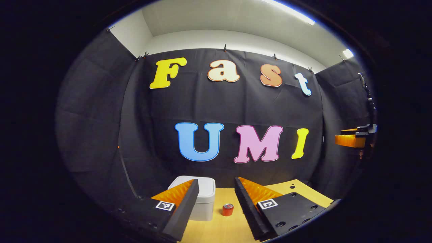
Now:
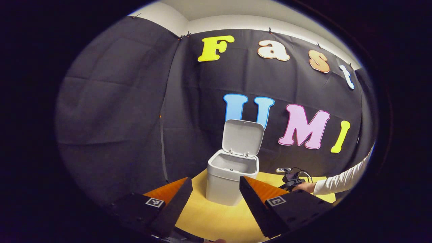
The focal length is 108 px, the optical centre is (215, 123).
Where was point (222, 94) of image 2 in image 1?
[173, 124]
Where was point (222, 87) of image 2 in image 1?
[173, 117]
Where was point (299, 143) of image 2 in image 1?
[255, 159]
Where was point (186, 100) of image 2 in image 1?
[140, 129]
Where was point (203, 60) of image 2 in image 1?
[155, 88]
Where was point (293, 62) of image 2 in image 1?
[243, 82]
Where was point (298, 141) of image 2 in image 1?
[253, 158]
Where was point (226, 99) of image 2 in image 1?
[178, 128]
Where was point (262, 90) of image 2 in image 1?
[211, 116]
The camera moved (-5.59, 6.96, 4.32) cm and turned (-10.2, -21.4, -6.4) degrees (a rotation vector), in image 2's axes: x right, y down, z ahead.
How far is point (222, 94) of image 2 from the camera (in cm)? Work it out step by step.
Match in image 1: (173, 124)
Lens distortion: too large to triangulate
Depth by eye ~ 70.9 cm
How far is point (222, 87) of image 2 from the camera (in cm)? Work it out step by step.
Match in image 1: (173, 117)
Lens distortion: too large to triangulate
Depth by eye ~ 69.9 cm
